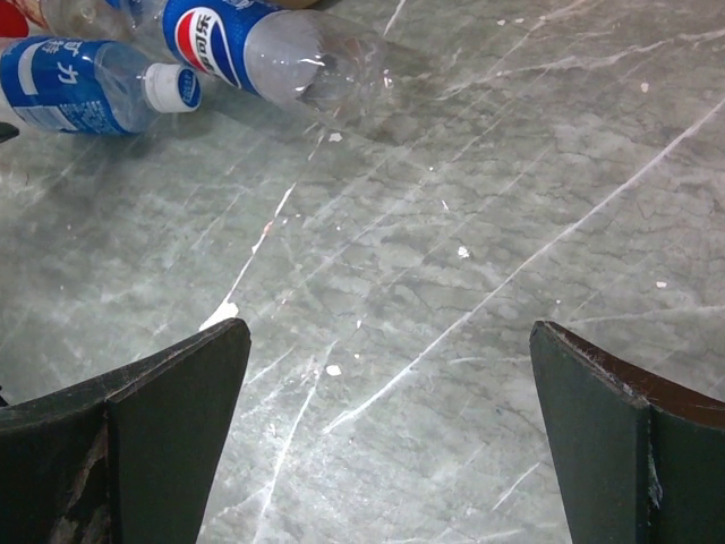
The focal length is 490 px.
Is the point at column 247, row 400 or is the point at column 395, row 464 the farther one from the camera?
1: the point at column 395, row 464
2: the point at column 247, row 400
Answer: 2
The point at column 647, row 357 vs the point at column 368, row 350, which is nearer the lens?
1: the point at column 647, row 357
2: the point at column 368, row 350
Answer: 1
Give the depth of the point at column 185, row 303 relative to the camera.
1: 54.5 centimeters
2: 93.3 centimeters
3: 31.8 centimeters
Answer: 3
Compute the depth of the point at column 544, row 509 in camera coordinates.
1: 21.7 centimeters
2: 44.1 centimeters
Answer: 1
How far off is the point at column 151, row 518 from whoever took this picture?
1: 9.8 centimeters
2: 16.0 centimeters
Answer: 1
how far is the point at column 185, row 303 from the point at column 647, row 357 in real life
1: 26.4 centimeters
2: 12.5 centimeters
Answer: 1
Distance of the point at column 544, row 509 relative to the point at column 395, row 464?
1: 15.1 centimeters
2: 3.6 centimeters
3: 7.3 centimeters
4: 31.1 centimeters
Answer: 3
